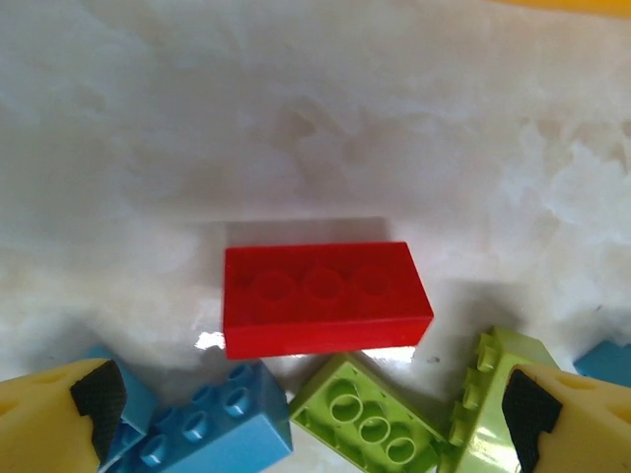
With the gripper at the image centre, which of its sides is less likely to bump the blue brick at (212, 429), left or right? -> right
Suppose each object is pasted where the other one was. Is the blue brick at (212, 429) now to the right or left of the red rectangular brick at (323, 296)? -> right
